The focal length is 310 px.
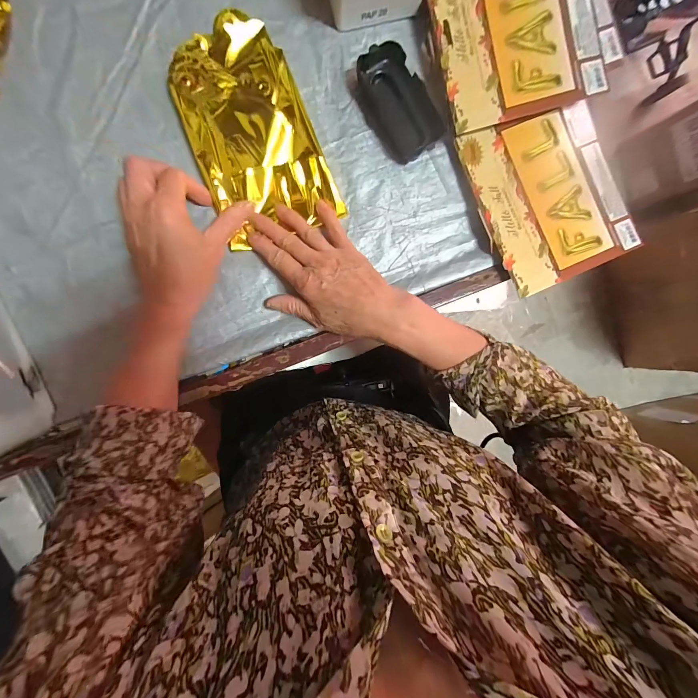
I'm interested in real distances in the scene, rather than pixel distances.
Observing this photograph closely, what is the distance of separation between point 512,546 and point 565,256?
312 millimetres

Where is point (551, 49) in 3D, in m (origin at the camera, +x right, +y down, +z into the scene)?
(0.210, -0.310, 0.317)

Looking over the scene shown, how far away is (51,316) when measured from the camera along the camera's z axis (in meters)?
0.315

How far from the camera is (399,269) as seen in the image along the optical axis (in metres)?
0.355

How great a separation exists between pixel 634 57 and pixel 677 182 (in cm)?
54.9

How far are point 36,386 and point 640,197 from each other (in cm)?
181.1

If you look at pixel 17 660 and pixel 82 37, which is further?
pixel 82 37

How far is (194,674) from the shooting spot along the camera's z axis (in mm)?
162

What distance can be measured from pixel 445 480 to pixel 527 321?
1147 mm

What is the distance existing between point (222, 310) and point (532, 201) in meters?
0.368

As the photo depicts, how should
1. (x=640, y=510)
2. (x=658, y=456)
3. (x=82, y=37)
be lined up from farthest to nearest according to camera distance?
(x=82, y=37), (x=658, y=456), (x=640, y=510)

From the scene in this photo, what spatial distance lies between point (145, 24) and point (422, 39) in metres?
0.290

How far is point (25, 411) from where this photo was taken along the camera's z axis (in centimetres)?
30.6

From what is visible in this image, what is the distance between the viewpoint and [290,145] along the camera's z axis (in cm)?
32.6

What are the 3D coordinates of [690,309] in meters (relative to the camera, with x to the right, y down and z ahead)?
(0.991, -0.114, 0.890)

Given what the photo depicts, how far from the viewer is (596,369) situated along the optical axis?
1.182 meters

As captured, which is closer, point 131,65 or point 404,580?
point 404,580

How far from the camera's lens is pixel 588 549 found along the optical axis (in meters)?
0.180

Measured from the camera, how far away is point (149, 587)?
236mm

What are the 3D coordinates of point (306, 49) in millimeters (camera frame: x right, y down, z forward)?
(-46, -321, 329)

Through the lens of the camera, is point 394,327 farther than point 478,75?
No

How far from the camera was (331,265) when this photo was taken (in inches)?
11.86

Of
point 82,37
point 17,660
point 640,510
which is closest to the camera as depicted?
point 17,660
